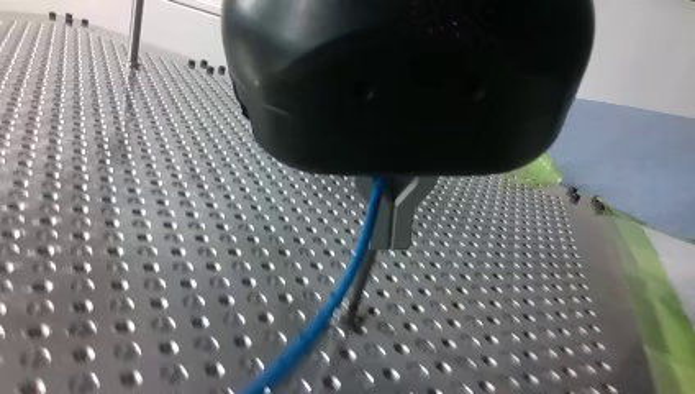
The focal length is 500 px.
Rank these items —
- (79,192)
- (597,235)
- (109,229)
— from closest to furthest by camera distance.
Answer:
1. (109,229)
2. (79,192)
3. (597,235)

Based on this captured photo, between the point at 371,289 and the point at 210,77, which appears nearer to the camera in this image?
the point at 371,289

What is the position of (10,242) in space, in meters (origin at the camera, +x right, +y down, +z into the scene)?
(-0.151, 0.013, 0.220)

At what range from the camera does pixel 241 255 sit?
0.863 ft

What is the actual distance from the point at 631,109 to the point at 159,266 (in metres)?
1.054

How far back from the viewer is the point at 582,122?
3.091 feet

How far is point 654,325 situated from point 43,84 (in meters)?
0.515

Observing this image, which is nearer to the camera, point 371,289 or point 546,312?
point 371,289

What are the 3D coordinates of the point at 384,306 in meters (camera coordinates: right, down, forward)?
(0.016, 0.048, 0.256)

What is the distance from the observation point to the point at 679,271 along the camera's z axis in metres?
0.453

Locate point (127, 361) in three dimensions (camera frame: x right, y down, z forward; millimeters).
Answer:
(-80, 53, 176)

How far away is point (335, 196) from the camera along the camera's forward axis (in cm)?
38.5

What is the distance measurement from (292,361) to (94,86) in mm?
391

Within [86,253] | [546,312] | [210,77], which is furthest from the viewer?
[210,77]

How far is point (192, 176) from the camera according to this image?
13.49 inches

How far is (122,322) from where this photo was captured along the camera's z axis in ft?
0.635

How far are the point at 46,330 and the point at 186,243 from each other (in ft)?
0.288

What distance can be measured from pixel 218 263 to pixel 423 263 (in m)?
0.130

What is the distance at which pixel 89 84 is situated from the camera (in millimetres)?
474

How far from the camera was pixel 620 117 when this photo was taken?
3.210ft

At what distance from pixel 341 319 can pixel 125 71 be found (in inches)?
17.85

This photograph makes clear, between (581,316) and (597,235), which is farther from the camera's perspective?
(597,235)

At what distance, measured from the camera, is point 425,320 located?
256 millimetres
